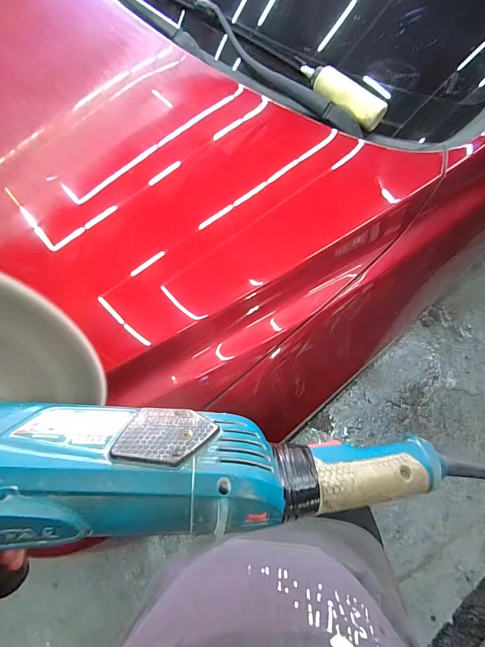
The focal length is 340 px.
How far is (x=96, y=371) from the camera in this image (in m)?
0.31

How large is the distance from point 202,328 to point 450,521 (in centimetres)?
123.7

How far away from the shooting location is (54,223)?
6.960 ft

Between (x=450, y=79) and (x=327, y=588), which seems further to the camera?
(x=450, y=79)

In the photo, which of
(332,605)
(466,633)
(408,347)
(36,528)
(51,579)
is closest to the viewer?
(36,528)

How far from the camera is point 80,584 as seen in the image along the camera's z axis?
3.980 feet

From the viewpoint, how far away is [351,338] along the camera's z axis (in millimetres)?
925

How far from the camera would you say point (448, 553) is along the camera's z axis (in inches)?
47.12

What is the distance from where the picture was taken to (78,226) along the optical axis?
86.66 inches

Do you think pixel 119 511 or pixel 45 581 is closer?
pixel 119 511

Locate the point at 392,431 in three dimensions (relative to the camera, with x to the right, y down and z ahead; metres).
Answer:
(0.603, 0.434, 1.382)

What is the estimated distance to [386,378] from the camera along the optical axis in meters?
1.46

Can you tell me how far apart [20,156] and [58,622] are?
81.90 inches

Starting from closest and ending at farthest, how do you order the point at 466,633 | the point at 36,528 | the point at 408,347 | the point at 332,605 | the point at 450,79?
the point at 36,528, the point at 332,605, the point at 450,79, the point at 466,633, the point at 408,347

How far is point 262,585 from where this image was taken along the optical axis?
313 mm

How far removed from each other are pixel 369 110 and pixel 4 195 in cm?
202.2

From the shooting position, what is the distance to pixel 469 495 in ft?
4.10

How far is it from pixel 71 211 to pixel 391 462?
2.41 metres

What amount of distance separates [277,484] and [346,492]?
0.169 feet

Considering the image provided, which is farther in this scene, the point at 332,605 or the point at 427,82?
the point at 427,82

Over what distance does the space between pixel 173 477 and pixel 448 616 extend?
1.45 metres

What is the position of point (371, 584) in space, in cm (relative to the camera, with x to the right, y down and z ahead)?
(17.0, 34.3, 45.2)

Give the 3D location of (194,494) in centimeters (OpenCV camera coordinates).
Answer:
(-3.0, 10.6, 21.2)
